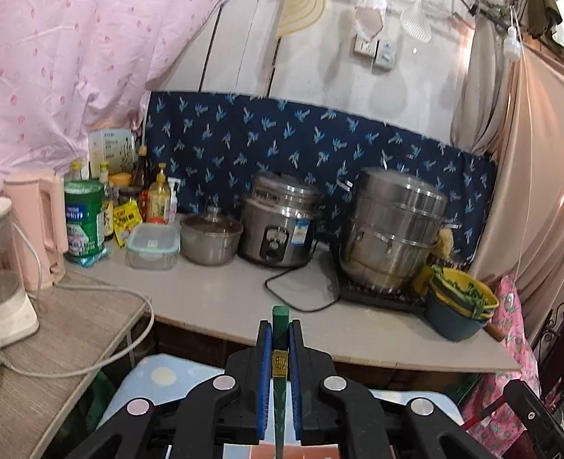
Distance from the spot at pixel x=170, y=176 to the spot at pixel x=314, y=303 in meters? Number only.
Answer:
0.778
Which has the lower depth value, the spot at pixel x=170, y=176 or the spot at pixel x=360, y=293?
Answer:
spot at pixel x=360, y=293
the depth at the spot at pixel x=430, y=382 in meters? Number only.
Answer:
0.709
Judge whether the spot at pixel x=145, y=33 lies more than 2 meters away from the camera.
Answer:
No.
